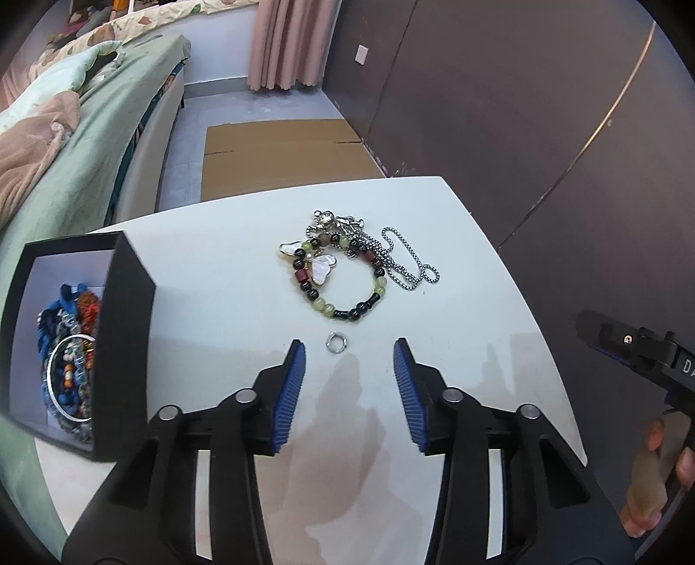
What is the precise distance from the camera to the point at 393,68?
2.515 feet

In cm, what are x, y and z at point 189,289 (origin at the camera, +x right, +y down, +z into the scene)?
(-10.7, 0.7, 15.9)

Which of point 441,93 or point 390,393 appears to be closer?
point 390,393

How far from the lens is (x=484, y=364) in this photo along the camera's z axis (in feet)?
0.584

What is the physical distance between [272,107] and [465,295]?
4.571 ft

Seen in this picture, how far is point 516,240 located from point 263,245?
0.594 meters

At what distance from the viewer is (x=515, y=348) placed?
190 millimetres

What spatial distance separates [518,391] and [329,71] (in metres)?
1.710

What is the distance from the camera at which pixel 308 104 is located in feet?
4.043

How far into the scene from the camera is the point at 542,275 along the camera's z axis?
1.621ft

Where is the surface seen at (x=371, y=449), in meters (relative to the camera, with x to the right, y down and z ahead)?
(0.014, 0.101, 0.135)

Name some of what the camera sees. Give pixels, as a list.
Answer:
- tangled silver chain (404, 261)
- small silver ring (335, 340)
- beaded bracelet (343, 278)

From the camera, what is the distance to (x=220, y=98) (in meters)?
1.139

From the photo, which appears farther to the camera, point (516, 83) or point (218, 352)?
point (516, 83)

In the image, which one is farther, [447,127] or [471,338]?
[447,127]

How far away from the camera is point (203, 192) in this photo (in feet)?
2.530

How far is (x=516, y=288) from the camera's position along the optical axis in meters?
0.222

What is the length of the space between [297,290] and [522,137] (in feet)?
1.999
